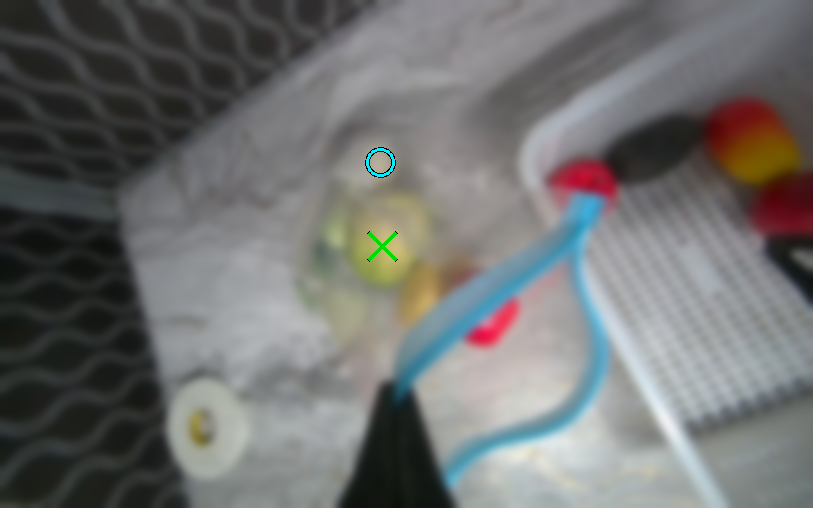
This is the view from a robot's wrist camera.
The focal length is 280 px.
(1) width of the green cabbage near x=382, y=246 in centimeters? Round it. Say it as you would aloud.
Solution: Eight centimetres
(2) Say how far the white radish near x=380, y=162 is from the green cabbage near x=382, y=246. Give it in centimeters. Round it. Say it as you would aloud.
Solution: Ten centimetres
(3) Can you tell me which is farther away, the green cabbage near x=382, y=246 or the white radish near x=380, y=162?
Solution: The white radish
